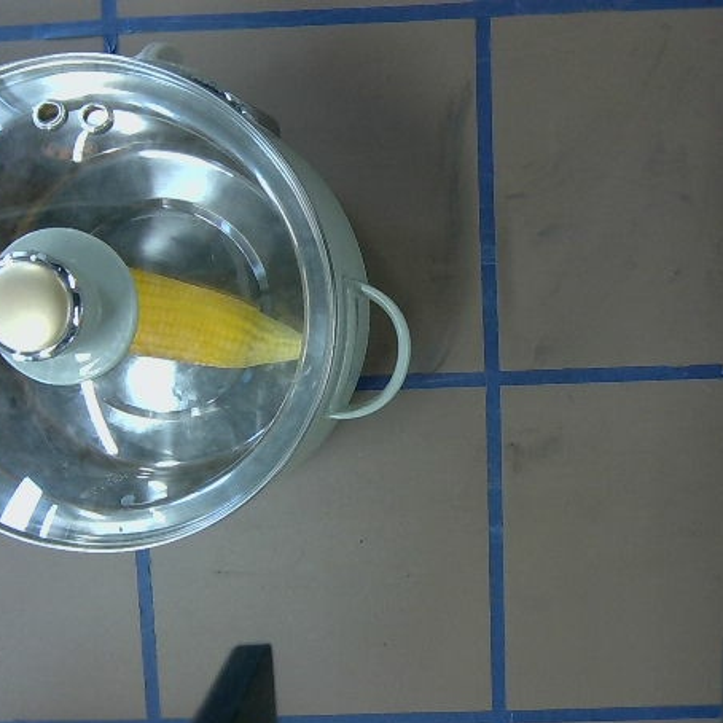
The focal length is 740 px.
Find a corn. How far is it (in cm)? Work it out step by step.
Position in the image: (191, 325)
Endpoints: (206, 366), (218, 292)
Size in the image = sqrt((218 - 206)**2 + (366 - 292)**2) = 75 px
Actual size ~ 4.0 cm
Distance from the camera = focal length * actual size / size in the image = 740 * 4.0 / 75 = 39.5 cm
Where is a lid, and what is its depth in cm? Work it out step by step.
Position in the image: (118, 223)
Endpoints: (129, 59), (129, 547)
Size in the image = 547 - 59 = 488 px
Actual size ~ 23.4 cm
Distance from the camera = focal length * actual size / size in the image = 740 * 23.4 / 488 = 35.5 cm
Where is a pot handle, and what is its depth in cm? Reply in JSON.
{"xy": [376, 295], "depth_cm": 39.5}
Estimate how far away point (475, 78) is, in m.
0.476
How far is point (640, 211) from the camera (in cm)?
48.2
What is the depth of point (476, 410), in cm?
49.6
